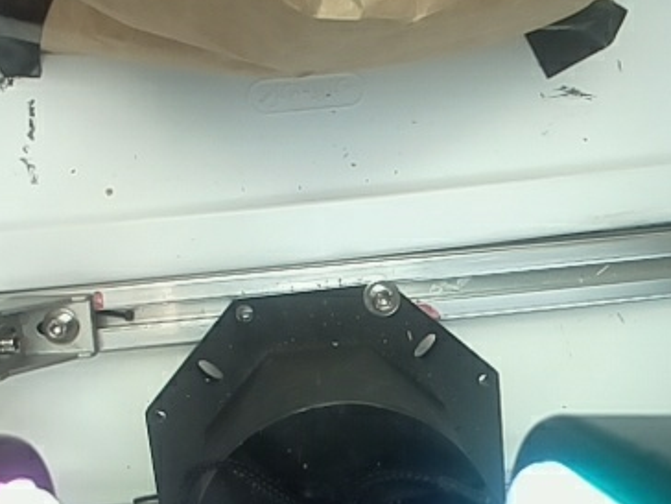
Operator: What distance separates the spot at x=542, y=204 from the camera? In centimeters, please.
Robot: ~27.5 centimeters
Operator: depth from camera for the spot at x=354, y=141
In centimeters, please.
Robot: ~26.9 centimeters
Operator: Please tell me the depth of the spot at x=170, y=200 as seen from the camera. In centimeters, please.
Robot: ~26.1 centimeters
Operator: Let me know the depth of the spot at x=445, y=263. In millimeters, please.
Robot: ~271 millimeters
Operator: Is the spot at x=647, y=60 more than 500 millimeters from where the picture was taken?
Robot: no
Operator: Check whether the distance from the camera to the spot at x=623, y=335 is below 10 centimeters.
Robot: no
